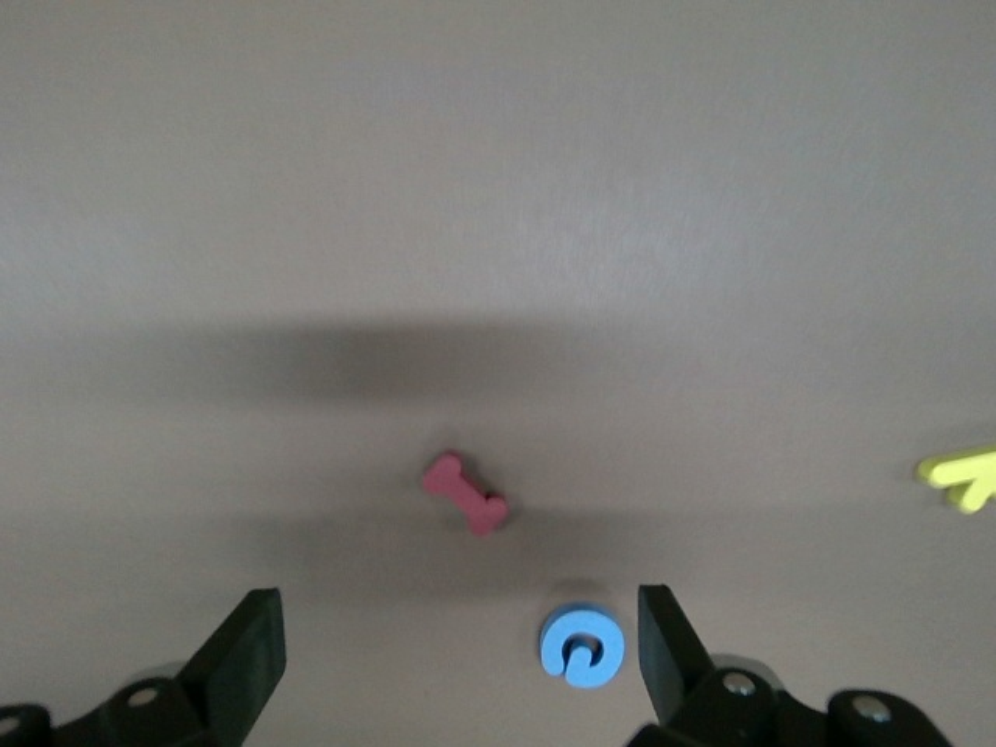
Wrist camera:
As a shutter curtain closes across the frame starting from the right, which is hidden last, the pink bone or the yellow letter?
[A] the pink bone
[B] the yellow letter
A

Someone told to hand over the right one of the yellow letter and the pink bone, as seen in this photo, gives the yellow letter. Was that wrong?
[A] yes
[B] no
B

